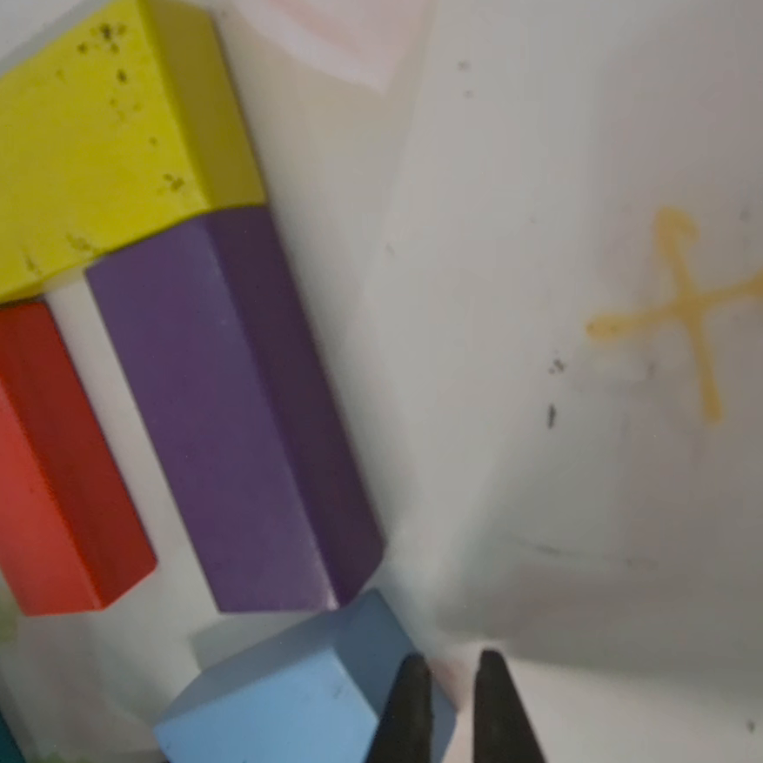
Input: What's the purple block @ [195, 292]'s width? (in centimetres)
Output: 3.1 cm
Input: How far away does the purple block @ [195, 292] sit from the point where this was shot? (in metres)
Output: 0.088 m
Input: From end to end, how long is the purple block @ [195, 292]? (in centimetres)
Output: 6.0 cm
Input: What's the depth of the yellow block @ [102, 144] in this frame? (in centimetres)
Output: 8.8 cm
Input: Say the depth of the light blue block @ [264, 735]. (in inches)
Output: 4.3 in
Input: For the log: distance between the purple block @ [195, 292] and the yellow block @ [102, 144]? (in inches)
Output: 1.0 in
